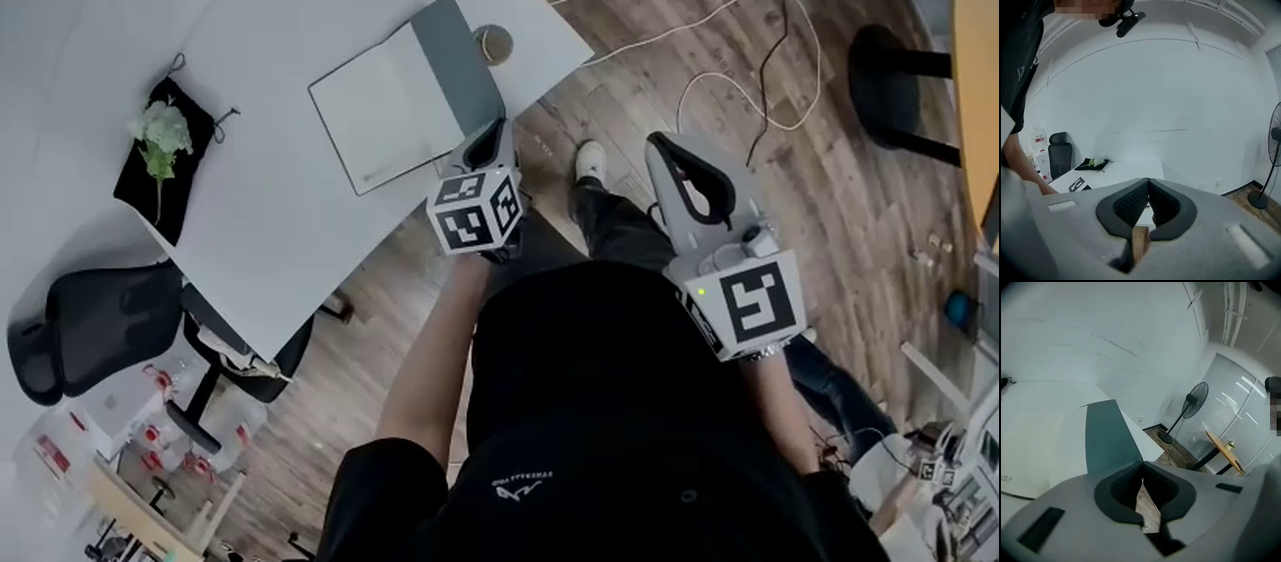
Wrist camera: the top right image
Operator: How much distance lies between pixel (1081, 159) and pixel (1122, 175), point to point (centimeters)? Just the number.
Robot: 73.4
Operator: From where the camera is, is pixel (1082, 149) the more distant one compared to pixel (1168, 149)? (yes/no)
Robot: Yes.
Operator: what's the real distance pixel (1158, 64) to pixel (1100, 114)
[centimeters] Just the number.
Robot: 77.5
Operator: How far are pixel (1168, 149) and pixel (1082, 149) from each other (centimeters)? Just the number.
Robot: 101.3
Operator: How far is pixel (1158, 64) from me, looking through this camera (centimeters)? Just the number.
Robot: 62.9
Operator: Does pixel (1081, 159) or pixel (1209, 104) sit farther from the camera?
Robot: pixel (1081, 159)
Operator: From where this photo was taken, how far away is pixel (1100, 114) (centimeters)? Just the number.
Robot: 81.8
